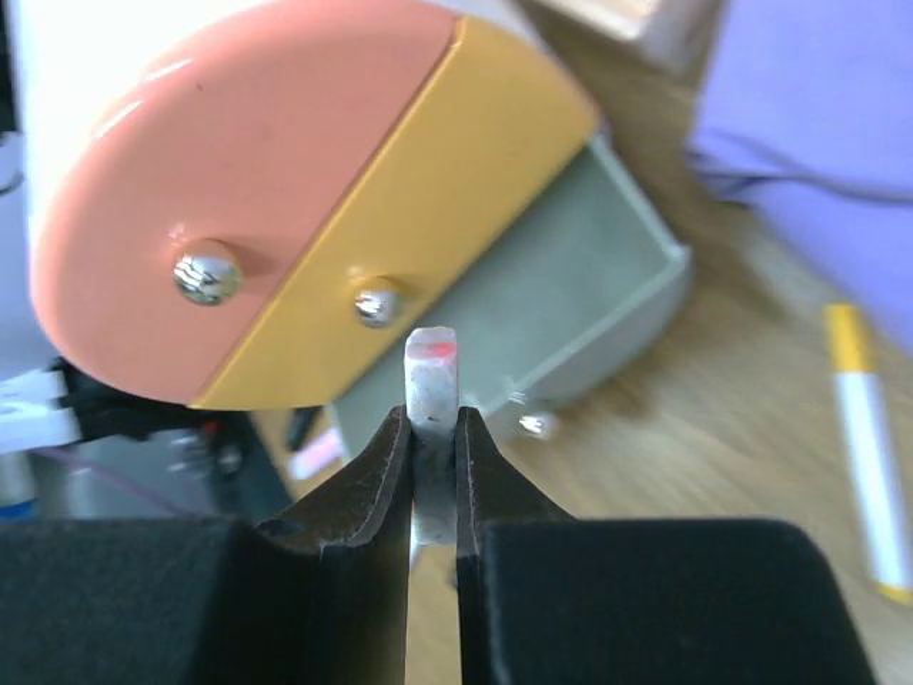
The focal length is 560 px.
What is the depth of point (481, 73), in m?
0.177
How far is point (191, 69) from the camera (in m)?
0.143
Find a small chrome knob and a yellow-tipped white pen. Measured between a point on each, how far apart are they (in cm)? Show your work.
Small chrome knob: pixel (207, 271), depth ≈ 18.8 cm
Yellow-tipped white pen: pixel (873, 470), depth ≈ 23.0 cm
Difference in the image plane ≈ 26.9 cm
Depth difference = 23.0 - 18.8 = 4.2 cm
Straight-line distance = √(difference in the image plane² + depth difference²) = √(26.9² + 4.2²) = 27.2 cm
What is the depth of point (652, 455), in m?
0.301
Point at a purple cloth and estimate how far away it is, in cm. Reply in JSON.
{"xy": [803, 132], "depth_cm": 22.8}
